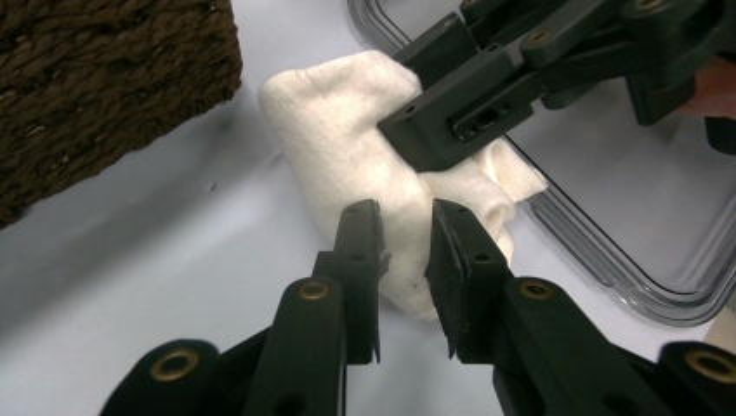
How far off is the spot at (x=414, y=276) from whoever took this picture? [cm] 10 cm
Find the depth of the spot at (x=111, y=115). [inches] 4 in
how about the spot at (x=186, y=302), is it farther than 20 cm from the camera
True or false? false
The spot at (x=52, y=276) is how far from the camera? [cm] 11 cm
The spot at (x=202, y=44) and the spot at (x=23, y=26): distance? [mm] 41 mm
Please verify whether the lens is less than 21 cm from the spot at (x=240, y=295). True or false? true
